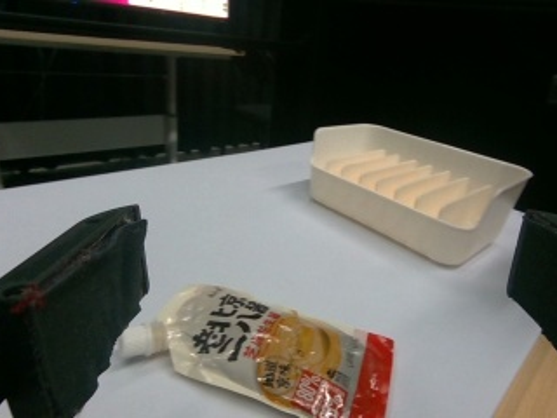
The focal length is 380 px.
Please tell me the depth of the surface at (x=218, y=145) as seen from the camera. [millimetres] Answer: about 2812 mm
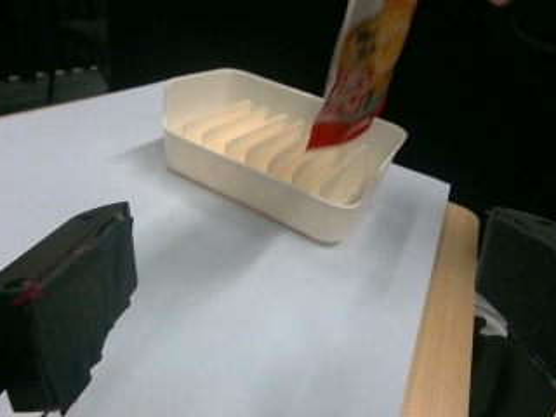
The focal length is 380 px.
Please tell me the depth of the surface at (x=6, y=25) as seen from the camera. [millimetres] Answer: about 1999 mm
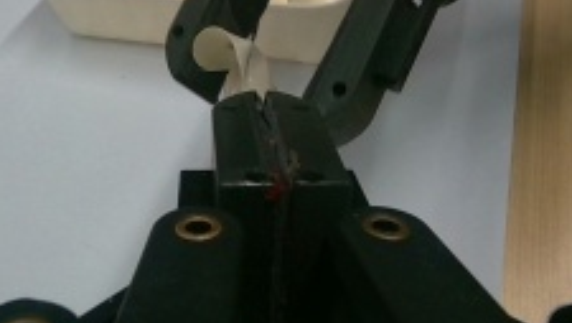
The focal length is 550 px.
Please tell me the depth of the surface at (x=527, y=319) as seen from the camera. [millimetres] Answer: about 236 mm
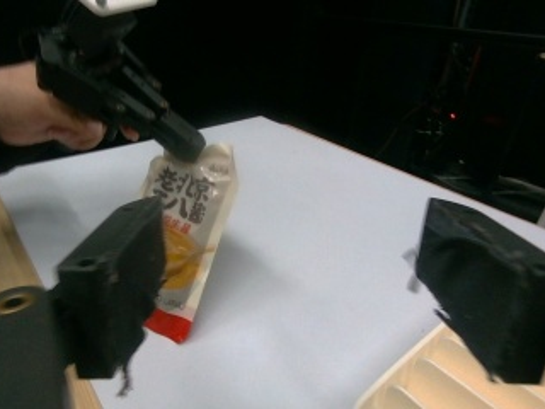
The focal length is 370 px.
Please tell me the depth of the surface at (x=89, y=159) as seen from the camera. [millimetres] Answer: about 560 mm
